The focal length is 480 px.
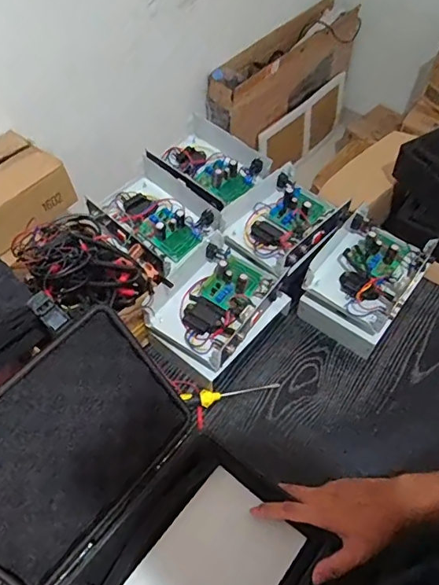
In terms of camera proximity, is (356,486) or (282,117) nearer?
(356,486)

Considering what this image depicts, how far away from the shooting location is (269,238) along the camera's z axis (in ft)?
2.809

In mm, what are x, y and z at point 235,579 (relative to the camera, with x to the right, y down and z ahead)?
(19, 344, 571)

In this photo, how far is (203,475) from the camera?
0.623m

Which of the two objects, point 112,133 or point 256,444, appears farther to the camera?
point 112,133

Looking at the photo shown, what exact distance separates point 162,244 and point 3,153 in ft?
1.647

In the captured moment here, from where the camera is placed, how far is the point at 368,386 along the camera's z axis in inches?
31.23

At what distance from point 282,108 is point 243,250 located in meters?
1.365

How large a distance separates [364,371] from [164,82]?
4.759 ft

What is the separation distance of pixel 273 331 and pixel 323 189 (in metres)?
0.642

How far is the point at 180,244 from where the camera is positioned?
87.2cm

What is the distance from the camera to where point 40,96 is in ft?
6.407

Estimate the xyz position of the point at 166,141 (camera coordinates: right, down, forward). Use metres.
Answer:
(-0.228, -0.648, 2.066)

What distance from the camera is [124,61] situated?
5.849ft

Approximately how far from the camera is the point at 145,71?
70.77 inches

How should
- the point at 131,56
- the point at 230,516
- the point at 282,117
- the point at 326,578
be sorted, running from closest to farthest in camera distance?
the point at 326,578 → the point at 230,516 → the point at 131,56 → the point at 282,117

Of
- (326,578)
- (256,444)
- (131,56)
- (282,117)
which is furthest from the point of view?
(282,117)

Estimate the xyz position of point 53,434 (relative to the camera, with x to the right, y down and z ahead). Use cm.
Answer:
(-18.6, 16.0, 53.7)

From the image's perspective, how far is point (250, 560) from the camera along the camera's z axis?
58.2cm

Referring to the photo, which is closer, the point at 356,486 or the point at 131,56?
the point at 356,486

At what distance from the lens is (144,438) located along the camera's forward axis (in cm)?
59.9

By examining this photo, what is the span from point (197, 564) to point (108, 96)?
1786 mm

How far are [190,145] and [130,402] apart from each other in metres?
0.621
